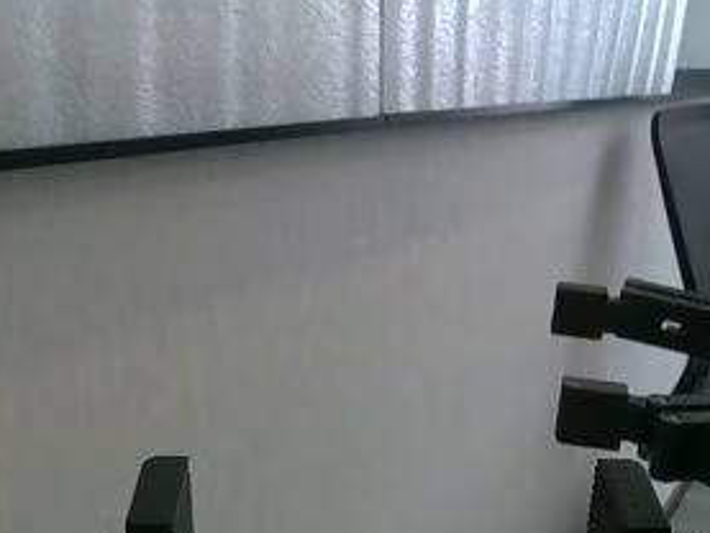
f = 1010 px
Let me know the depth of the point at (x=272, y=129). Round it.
Roughly 76 cm.
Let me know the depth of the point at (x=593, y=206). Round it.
Roughly 162 cm.
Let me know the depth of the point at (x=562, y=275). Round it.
Roughly 151 cm.
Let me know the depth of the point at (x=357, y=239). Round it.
Roughly 95 cm.
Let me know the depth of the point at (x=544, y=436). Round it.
Roughly 152 cm.
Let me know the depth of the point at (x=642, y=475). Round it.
Roughly 17 cm.
